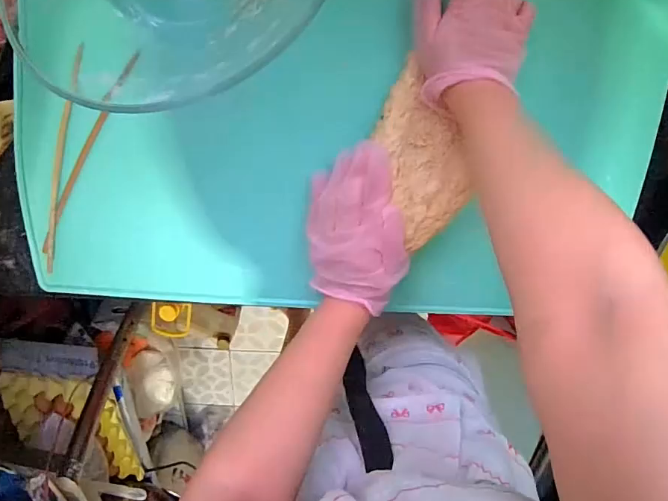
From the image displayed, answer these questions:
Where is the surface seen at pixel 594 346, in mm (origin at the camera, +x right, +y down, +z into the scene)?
(127, 46, 195)

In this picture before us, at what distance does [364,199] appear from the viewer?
1.285 feet

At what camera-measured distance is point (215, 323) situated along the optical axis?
44.26 inches

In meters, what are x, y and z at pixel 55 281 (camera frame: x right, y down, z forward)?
(-0.315, 0.029, 0.448)

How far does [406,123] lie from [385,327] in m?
0.365

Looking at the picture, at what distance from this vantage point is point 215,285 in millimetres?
463

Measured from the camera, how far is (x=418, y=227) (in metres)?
0.412

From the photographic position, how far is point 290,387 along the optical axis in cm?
36.4

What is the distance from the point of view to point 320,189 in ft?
1.376

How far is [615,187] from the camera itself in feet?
1.450

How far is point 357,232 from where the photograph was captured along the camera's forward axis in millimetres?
402

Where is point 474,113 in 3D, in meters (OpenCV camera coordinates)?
(0.107, -0.109, 0.337)

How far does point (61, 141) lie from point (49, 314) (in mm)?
704

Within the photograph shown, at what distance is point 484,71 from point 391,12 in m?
0.103

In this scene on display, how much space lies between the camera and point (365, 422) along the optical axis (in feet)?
1.445

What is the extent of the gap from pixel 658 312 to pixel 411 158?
26.7cm
